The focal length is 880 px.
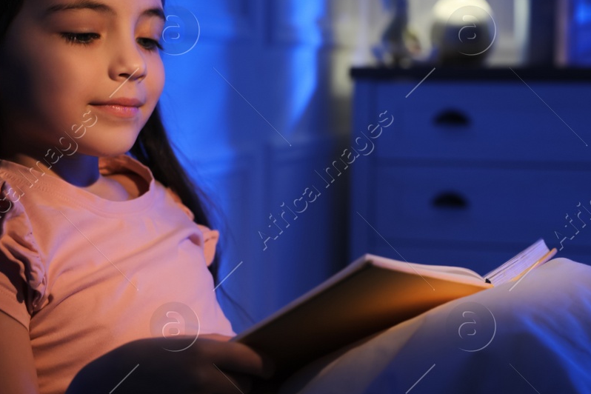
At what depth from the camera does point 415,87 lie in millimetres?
2593

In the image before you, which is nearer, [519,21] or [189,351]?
[189,351]

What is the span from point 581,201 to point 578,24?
65cm

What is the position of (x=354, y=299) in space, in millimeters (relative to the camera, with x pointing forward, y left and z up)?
(646, -43, -75)

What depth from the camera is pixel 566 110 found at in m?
2.47

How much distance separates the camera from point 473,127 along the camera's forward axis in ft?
8.39

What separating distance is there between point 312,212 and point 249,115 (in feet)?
2.10

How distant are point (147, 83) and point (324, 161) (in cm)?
196

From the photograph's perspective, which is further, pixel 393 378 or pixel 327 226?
pixel 327 226

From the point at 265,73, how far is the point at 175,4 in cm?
56

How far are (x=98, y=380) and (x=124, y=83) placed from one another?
1.12ft

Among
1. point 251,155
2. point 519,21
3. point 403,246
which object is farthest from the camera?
point 519,21

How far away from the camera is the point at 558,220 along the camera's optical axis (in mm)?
2491

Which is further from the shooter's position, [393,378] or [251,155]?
[251,155]

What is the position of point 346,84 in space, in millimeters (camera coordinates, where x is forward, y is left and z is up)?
(3117, -184, 400)

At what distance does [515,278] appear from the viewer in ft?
2.59

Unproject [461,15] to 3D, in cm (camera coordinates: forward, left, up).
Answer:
(287, -55, 60)

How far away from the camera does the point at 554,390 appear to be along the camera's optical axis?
58 cm

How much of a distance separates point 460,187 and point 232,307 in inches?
34.1

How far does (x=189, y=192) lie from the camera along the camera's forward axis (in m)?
1.15

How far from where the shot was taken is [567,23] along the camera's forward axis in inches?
109

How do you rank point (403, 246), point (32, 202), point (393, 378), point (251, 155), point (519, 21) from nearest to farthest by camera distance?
point (393, 378), point (32, 202), point (251, 155), point (403, 246), point (519, 21)

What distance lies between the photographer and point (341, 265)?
3065mm
